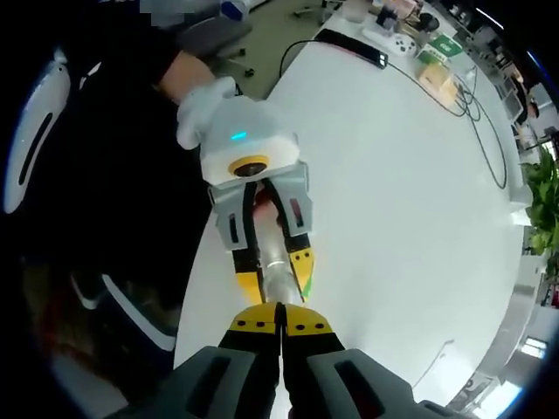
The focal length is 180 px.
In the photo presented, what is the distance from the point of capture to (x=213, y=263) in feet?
0.720

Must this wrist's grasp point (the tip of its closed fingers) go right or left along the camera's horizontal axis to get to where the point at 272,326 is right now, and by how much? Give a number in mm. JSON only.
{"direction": "left", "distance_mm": 19}

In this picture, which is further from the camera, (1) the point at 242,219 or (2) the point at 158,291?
(2) the point at 158,291

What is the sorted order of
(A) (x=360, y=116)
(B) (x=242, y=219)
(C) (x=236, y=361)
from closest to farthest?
(C) (x=236, y=361) → (B) (x=242, y=219) → (A) (x=360, y=116)

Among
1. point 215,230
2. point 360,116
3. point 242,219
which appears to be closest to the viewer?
point 242,219

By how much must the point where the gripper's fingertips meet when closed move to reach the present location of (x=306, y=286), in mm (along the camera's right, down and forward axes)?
(6, 12, 38)

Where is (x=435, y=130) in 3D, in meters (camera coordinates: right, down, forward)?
(0.307, -0.178, 0.264)

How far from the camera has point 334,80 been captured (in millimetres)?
249

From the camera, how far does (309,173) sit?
0.775ft

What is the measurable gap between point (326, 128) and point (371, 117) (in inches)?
3.52

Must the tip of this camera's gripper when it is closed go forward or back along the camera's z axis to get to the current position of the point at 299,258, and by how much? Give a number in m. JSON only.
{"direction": "forward", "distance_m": 0.035}

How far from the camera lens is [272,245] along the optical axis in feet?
0.747

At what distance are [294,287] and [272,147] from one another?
0.128 metres

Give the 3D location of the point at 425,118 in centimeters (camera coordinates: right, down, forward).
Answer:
(28.4, -20.1, 26.4)

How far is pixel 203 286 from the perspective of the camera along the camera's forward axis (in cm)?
21.6

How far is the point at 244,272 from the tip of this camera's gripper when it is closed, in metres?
0.060

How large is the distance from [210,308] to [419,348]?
1.357ft

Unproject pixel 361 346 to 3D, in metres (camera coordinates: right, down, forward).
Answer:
(0.119, 0.213, 0.230)

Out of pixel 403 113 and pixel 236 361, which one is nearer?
pixel 236 361

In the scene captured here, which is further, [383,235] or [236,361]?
[383,235]

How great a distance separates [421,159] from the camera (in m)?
0.255

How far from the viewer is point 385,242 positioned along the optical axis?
0.241 metres

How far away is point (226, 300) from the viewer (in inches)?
8.60

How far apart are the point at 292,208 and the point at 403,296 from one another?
0.243 metres

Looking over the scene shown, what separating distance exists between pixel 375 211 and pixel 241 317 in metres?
0.223

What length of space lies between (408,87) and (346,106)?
198 millimetres

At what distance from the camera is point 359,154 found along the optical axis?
244mm
